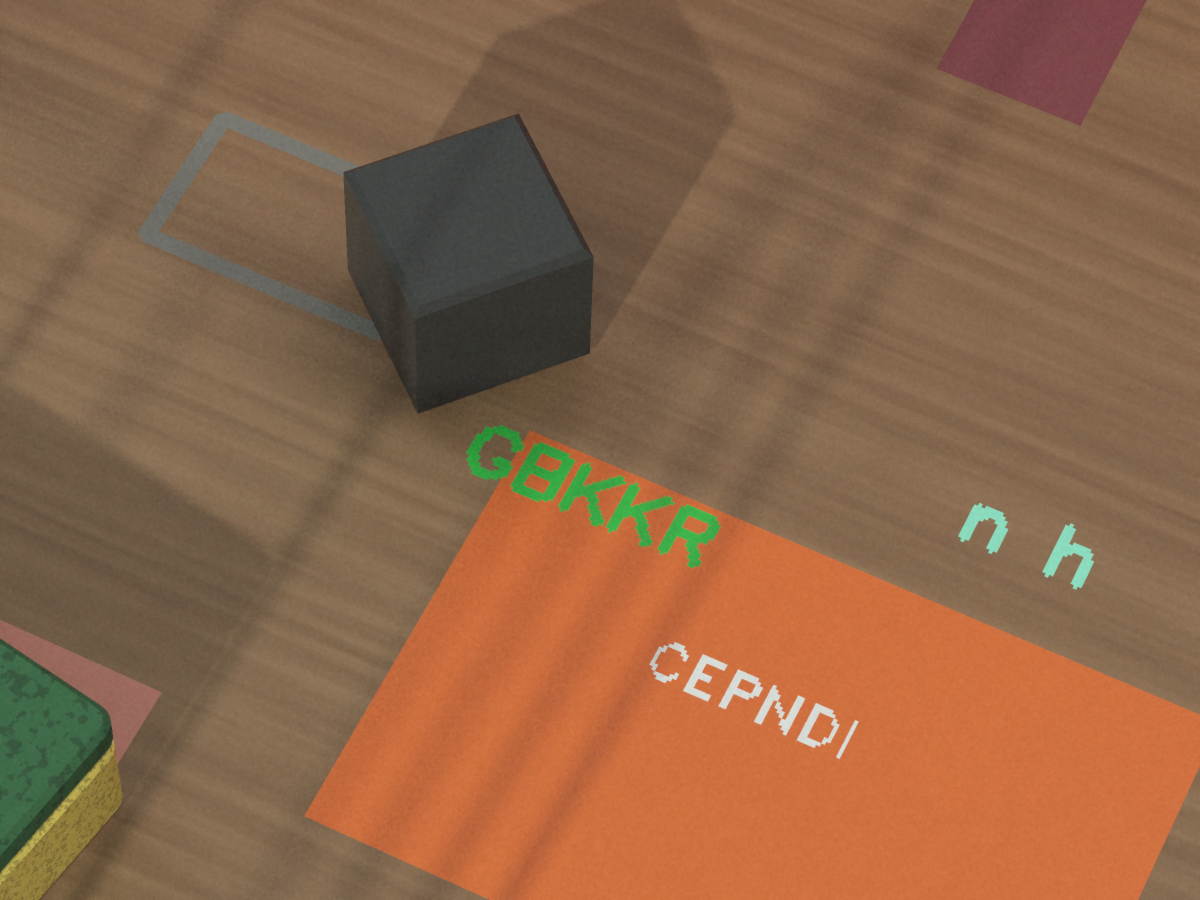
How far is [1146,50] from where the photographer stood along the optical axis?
0.668 m

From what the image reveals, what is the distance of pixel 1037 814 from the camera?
597 millimetres

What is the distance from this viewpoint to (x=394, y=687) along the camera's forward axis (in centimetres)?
60.5

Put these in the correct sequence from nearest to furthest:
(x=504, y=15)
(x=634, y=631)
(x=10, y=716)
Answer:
(x=10, y=716) → (x=634, y=631) → (x=504, y=15)

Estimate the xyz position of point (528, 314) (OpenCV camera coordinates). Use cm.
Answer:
(-1.0, -2.0, 61.8)

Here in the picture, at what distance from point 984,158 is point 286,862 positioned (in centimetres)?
16.0

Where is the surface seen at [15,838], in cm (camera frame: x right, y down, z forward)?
(-7.8, 5.2, 56.4)

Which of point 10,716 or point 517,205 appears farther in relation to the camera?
point 517,205

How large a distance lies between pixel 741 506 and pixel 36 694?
4.36 inches

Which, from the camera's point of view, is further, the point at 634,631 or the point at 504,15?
the point at 504,15

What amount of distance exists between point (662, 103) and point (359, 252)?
0.061 m

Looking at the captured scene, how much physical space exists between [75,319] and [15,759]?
0.091 m

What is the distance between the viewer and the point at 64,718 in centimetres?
57.3

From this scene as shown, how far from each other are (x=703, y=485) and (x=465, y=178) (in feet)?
0.187

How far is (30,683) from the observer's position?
57.6 centimetres

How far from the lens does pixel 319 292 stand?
0.640 m

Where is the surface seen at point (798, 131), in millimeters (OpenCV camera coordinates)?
(31, -49, 658)

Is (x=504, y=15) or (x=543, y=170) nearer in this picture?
(x=543, y=170)

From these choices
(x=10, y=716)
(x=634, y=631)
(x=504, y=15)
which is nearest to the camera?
(x=10, y=716)

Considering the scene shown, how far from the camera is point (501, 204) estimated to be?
616 millimetres

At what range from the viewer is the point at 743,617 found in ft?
2.009

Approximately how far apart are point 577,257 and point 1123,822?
112 mm

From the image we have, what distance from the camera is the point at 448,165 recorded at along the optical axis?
61.9 cm
